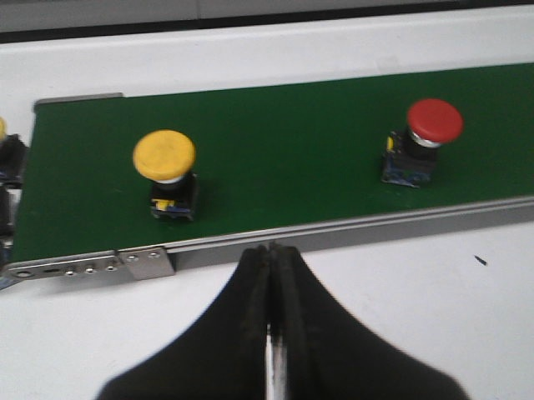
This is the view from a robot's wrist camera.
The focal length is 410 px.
**Give me the width of the larger bright yellow round button located at (163, 154), please.**
41 mm

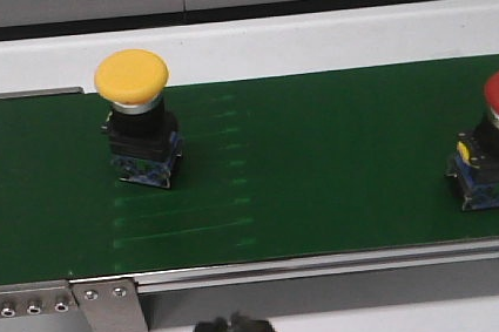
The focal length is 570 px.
**Give me the width of the yellow button located at (129, 78), please.**
37 mm

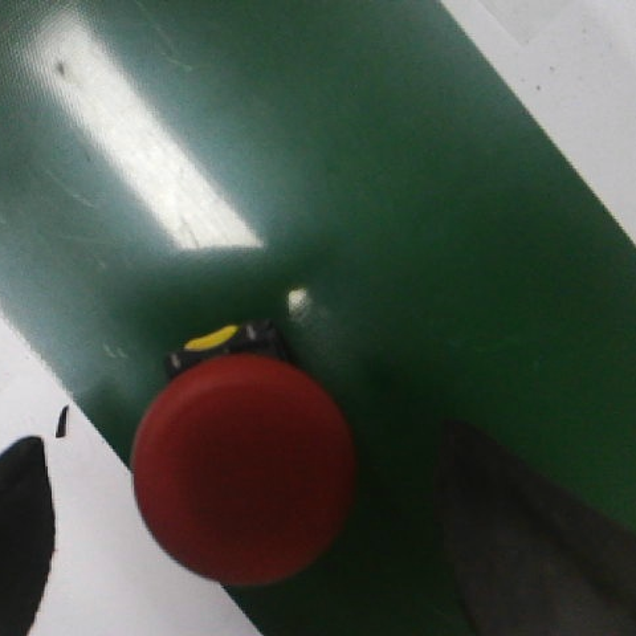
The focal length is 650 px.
**Give me the width of the red button located at (244, 456), please.**
41 mm

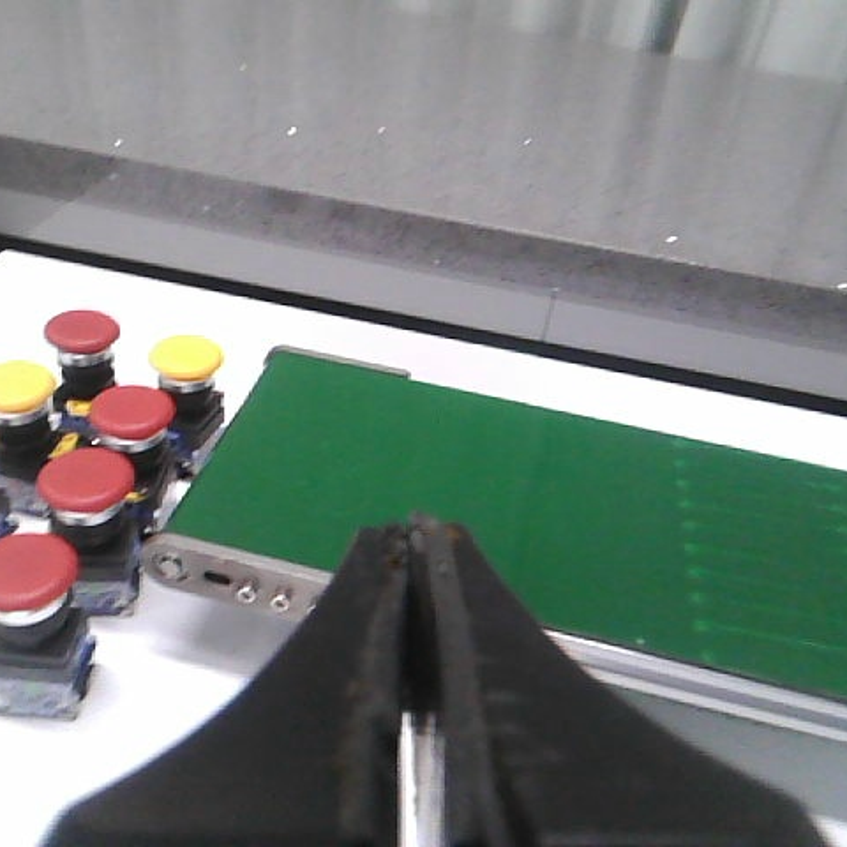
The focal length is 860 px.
**Give me the width of the yellow insert located at (180, 357), please.**
36 mm

